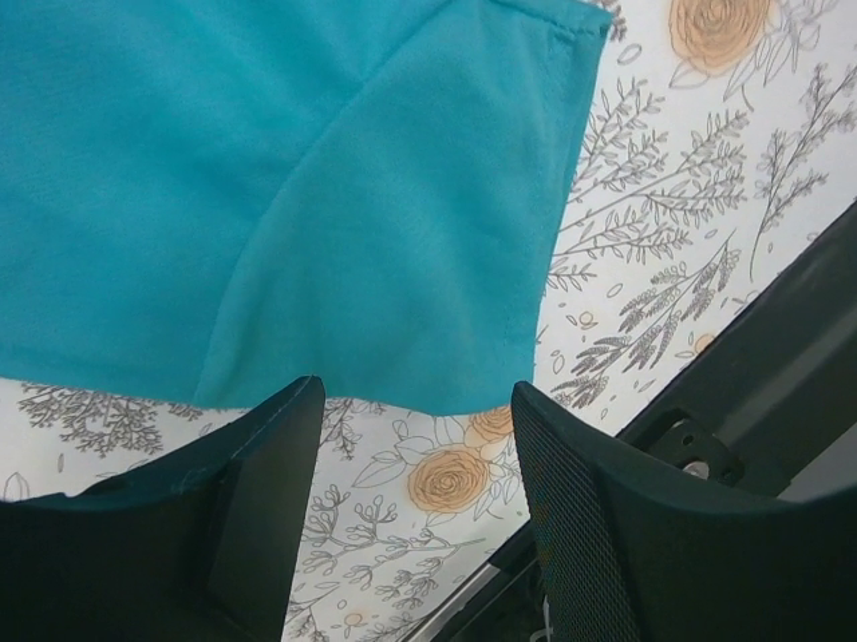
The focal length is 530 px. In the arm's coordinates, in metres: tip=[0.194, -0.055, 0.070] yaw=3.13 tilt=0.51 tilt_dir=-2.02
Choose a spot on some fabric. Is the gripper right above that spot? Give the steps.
Fabric: at (260, 194)
Where the gripper would land: (382, 318)
Error right in the image ≈ -0.039 m
Error up in the image ≈ 0.047 m
Image right, in the arm's axes = (cos(yaw), sin(yaw)) = (cos(3.13), sin(3.13)) = (-1.000, 0.012)
Image up, in the arm's axes = (-sin(yaw), cos(yaw)) = (-0.012, -1.000)
Move = error right * image right + error up * image up = -0.039 * (-1.000, 0.012) + 0.047 * (-0.012, -1.000) = (0.038, -0.047) m
New position = tip + move = (0.194, -0.055) + (0.038, -0.047) = (0.232, -0.102) m
Distance to move = sqrt(0.038^2 + (-0.047)^2) = 0.060 m
Lined up (within 0.02 m)? 0.060 >= 0.02, so no
